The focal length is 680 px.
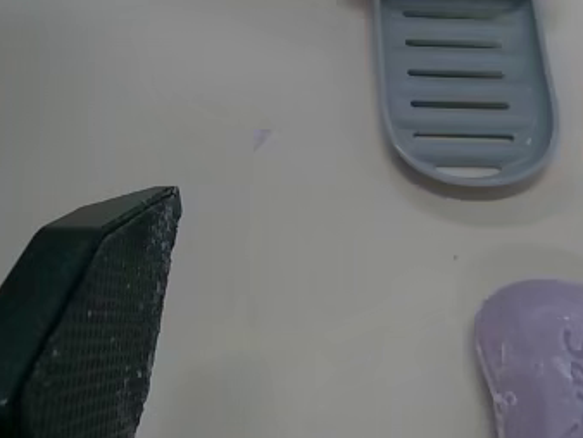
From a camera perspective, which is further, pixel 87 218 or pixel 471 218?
pixel 471 218

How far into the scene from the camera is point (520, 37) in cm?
21.6

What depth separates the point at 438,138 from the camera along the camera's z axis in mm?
200

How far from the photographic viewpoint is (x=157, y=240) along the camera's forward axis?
9.6 cm

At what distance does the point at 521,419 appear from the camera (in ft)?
0.51

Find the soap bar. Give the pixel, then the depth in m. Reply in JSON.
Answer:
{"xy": [576, 425], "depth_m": 0.153}

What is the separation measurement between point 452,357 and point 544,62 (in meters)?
0.10

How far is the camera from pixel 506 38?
0.22 metres

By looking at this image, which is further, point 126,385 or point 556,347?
point 556,347

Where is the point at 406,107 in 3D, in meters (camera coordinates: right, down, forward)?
(0.035, -0.034, 0.204)

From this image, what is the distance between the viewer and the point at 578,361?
6.32 inches

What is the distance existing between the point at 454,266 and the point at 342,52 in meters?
0.09

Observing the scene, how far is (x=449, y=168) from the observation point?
198mm

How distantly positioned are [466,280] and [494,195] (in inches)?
1.20

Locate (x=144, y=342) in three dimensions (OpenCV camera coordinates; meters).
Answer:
(-0.019, 0.016, 0.090)

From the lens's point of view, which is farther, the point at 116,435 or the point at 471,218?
the point at 471,218

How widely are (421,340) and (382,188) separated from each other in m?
0.05

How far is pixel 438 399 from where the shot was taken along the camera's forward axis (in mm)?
169
